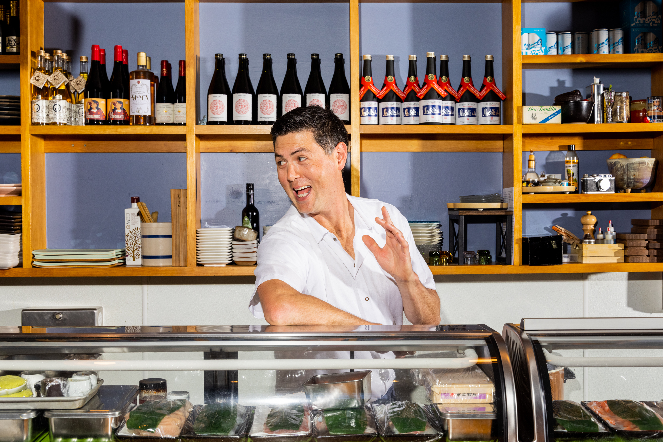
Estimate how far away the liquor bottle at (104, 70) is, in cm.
218.4
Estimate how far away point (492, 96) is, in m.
2.086
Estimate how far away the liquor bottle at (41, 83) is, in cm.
202.0
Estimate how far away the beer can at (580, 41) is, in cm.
220.1
